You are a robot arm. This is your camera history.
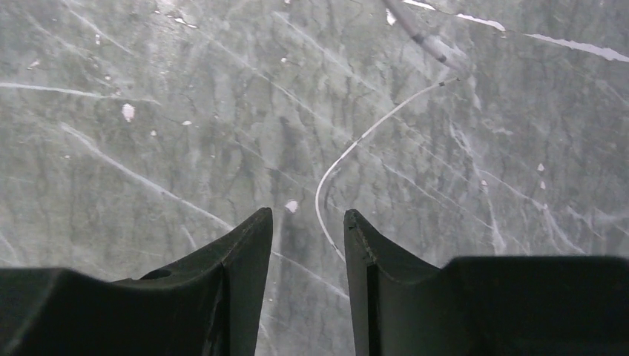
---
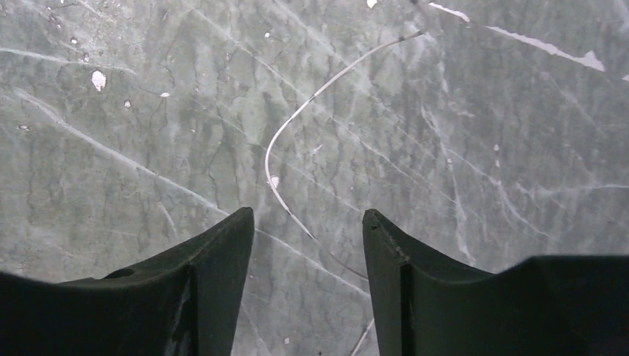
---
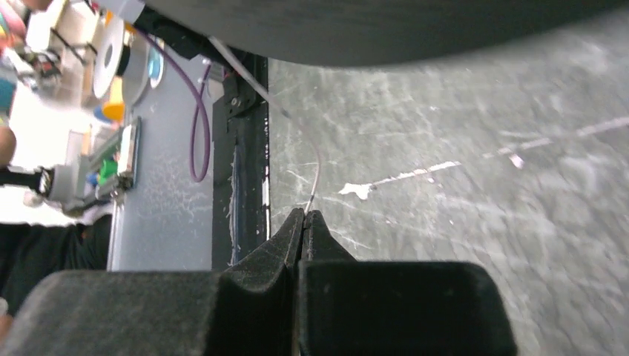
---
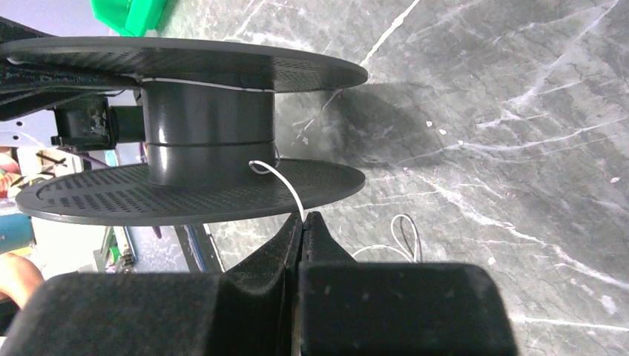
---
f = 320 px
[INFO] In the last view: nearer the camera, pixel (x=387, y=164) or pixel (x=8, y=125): pixel (x=387, y=164)
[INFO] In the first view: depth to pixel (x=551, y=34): 17.5cm
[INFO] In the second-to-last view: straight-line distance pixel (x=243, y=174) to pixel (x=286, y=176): 8.2cm
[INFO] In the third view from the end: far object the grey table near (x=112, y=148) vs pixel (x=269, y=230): pixel (x=269, y=230)
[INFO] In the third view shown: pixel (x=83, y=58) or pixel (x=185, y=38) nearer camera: pixel (x=185, y=38)
